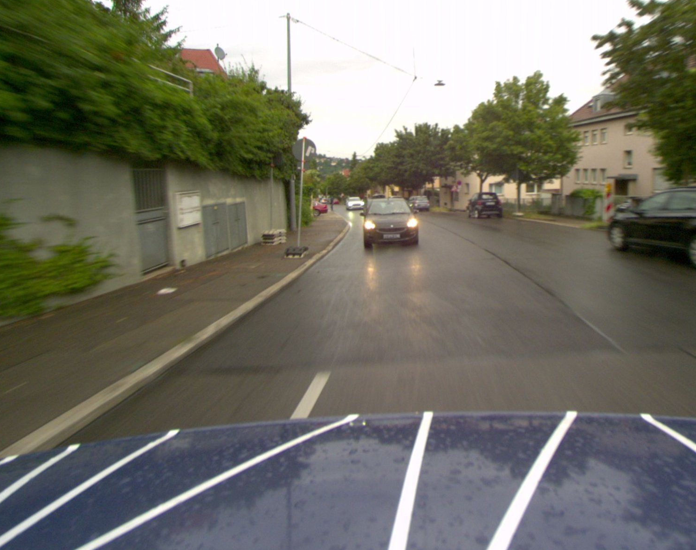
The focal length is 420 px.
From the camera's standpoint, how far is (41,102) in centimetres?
530

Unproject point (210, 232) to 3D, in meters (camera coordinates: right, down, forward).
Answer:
(-3.15, -1.09, 10.91)

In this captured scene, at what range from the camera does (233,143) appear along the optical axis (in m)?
10.3

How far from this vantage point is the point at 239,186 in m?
12.6

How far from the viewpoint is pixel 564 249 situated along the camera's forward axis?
10399 mm

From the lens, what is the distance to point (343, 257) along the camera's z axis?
12128mm

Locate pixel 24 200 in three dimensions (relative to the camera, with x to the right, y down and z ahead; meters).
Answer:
(-3.88, -1.00, 6.03)

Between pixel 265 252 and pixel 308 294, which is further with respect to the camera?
pixel 265 252

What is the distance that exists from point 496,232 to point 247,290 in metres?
10.6

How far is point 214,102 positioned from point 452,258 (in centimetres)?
739

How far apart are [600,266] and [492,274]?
7.27ft

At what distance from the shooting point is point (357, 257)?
11.6 metres

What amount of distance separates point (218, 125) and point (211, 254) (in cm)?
305

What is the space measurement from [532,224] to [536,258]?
9794 millimetres

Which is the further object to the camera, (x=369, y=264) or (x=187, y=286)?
(x=369, y=264)

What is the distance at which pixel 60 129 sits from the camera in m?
6.04

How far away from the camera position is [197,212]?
33.3ft

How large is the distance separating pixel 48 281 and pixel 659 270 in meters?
9.85

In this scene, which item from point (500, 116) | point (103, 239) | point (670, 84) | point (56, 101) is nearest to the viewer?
point (56, 101)

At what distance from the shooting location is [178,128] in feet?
28.3

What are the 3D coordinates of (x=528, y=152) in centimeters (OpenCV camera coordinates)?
(1064, -707, 2266)

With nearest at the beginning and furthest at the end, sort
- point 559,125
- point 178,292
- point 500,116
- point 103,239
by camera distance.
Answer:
1. point 103,239
2. point 178,292
3. point 559,125
4. point 500,116

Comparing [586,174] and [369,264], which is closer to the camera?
[369,264]
